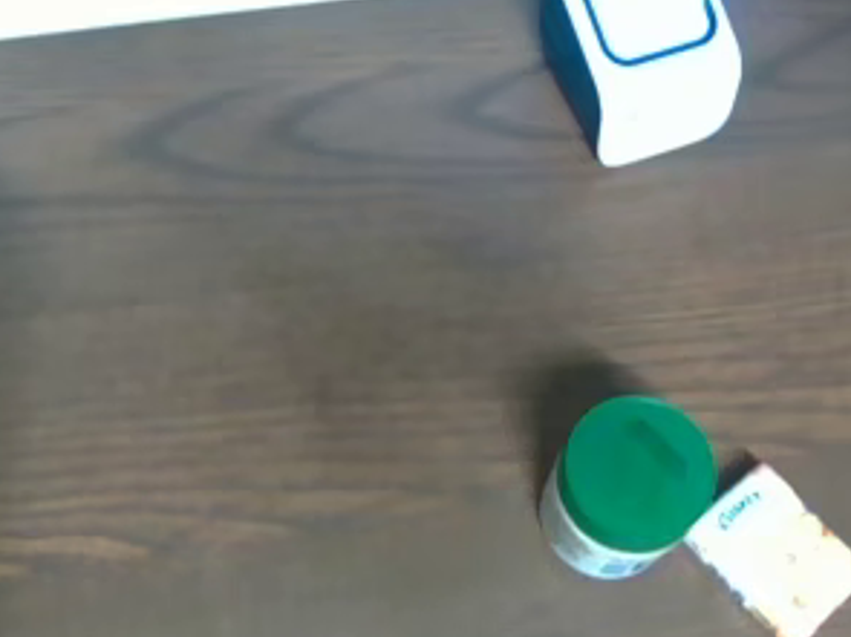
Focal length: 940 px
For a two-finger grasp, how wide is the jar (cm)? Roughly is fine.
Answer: 6
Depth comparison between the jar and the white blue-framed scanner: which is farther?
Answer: white blue-framed scanner
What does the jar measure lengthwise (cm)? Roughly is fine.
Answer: 9
